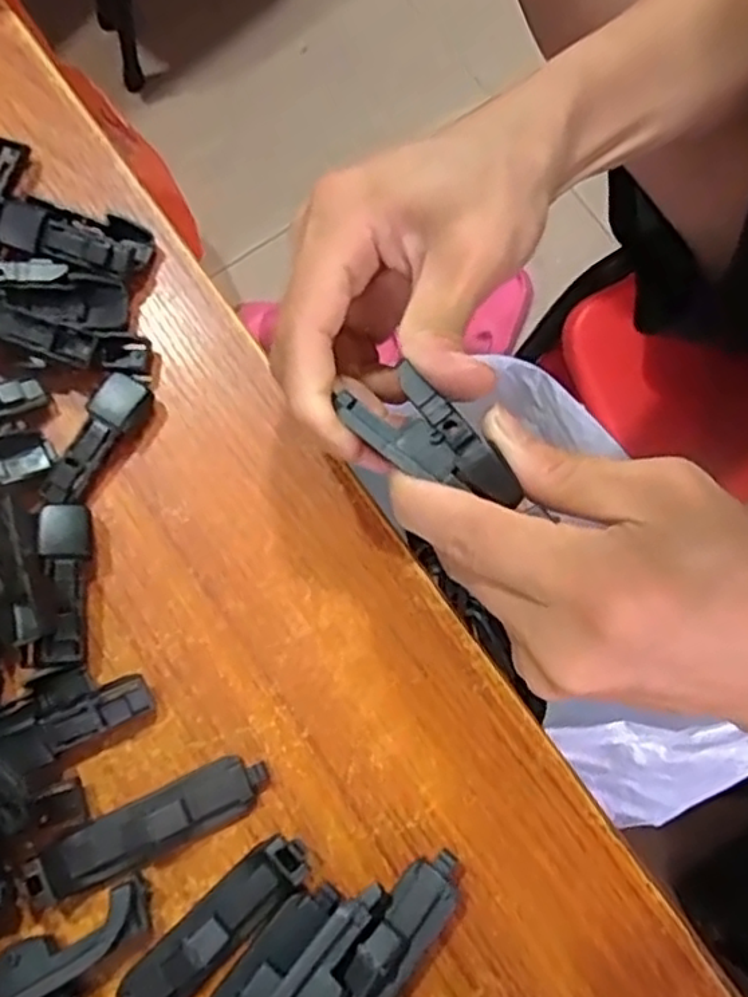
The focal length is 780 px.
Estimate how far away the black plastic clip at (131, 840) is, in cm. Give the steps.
Edges: (25, 888), (267, 771)
True size ≈ 8.4 cm
Size in the image = √((267 - 25)² + (888 - 771)²) = 269 px
Distance from the camera = focal length × true size / size in the image = 780 × 8.4 / 269 = 24.4 cm
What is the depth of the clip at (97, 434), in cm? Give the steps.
Edges: (138, 379), (47, 504)
True size ≈ 5.4 cm
Size in the image = √((138 - 47)² + (504 - 379)²) = 155 px
Distance from the camera = focal length × true size / size in the image = 780 × 5.4 / 155 = 27.2 cm
